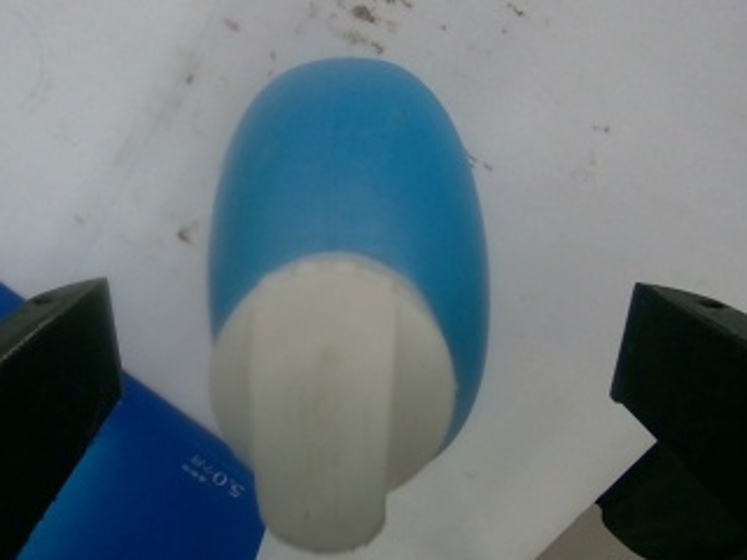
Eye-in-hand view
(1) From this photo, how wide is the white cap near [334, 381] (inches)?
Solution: Approx. 1.2 inches.
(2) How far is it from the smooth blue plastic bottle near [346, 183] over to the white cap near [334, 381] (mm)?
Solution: Approx. 32 millimeters.
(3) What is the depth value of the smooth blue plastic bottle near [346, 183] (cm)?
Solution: Approx. 7.6 centimeters.
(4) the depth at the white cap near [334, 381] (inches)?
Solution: Approx. 2.3 inches.
